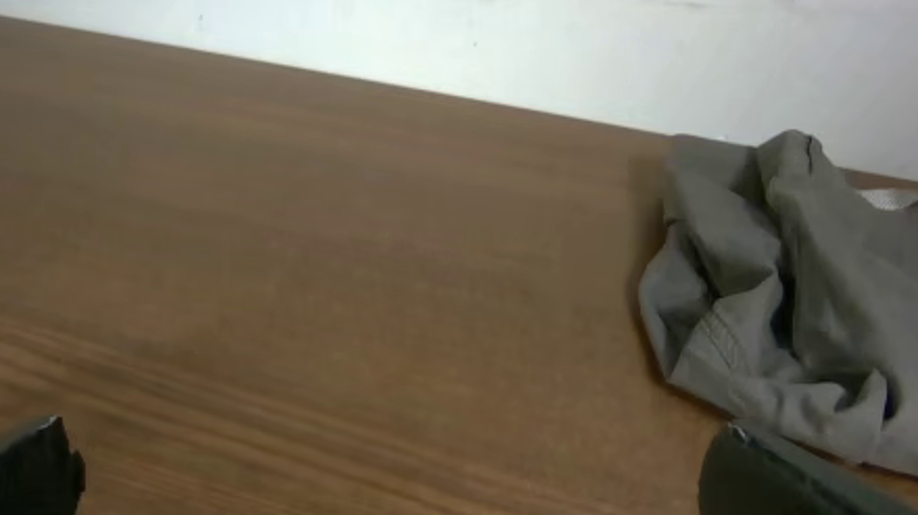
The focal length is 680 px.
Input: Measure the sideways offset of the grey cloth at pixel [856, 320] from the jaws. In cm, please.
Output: right 21.2 centimetres
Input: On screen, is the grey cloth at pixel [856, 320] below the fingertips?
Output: no
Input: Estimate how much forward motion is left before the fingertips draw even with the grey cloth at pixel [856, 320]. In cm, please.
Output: 18.6 centimetres
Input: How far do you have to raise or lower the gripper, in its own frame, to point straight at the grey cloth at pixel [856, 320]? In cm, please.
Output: down 10.4 centimetres
